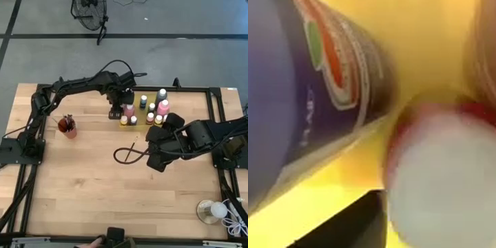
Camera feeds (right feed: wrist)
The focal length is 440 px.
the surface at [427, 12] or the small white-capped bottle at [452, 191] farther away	the surface at [427, 12]
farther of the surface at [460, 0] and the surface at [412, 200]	the surface at [460, 0]
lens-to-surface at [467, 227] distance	8.9 cm
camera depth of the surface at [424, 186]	8.9 cm
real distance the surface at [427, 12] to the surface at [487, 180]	10.4 cm
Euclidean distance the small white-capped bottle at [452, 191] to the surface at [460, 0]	10.7 cm
